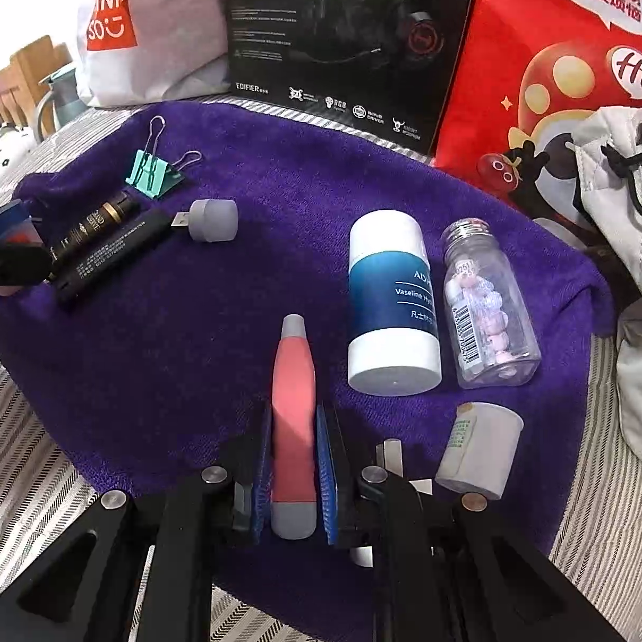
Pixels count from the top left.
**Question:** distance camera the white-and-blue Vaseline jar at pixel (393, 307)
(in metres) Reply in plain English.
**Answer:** The white-and-blue Vaseline jar at pixel (393, 307) sits 0.112 metres from the camera.

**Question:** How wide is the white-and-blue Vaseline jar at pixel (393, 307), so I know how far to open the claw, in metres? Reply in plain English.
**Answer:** Edge to edge, the white-and-blue Vaseline jar at pixel (393, 307) spans 0.033 metres.

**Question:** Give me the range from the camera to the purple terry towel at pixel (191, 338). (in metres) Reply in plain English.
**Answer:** Measured from the camera, the purple terry towel at pixel (191, 338) is 0.144 metres away.

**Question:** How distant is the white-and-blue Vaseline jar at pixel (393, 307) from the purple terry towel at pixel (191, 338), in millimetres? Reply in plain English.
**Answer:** The distance separating the purple terry towel at pixel (191, 338) and the white-and-blue Vaseline jar at pixel (393, 307) is roughly 89 millimetres.

